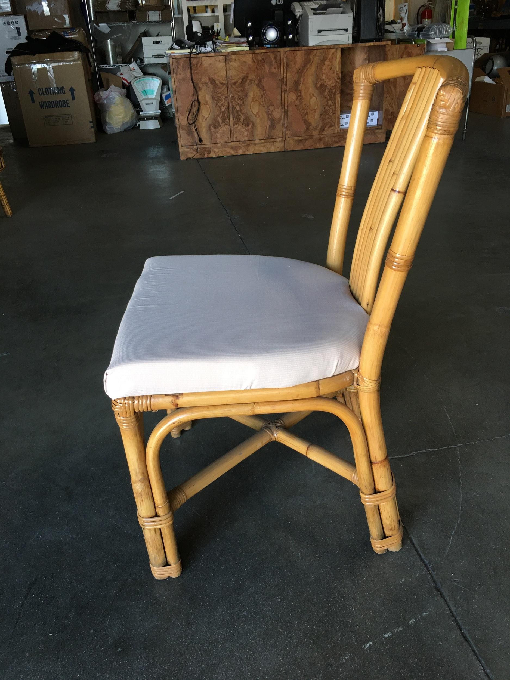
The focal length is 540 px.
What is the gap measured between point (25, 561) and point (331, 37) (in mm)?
4136

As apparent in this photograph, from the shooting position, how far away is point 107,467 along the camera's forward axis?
127 cm

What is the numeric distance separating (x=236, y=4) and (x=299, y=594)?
14.9ft

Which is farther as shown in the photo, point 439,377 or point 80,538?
point 439,377

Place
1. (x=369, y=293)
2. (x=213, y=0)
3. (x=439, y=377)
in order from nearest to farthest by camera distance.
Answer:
1. (x=369, y=293)
2. (x=439, y=377)
3. (x=213, y=0)

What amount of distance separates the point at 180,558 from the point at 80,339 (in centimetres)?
100

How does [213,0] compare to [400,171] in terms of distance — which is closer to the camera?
[400,171]

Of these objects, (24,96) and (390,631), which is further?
(24,96)

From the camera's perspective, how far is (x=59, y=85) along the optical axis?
15.4ft

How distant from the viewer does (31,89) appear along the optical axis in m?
4.66

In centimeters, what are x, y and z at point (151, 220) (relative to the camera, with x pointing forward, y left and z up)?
(296, 57, 66)

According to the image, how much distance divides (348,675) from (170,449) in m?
0.66

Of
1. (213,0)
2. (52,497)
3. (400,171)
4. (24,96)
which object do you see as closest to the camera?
(400,171)

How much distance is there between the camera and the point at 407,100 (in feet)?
2.94

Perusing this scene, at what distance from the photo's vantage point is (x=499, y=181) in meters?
3.24

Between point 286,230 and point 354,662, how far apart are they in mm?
2111

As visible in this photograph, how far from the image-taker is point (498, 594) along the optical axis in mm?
924

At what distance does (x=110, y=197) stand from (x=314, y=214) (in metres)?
1.35

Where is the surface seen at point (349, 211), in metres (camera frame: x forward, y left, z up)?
(1.09, -0.19, 0.26)

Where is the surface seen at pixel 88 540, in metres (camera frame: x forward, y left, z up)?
(1.08, 0.33, -0.40)

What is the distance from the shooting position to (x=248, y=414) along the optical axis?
878mm

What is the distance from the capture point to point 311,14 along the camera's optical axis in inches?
154

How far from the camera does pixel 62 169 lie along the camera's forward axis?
4043 millimetres
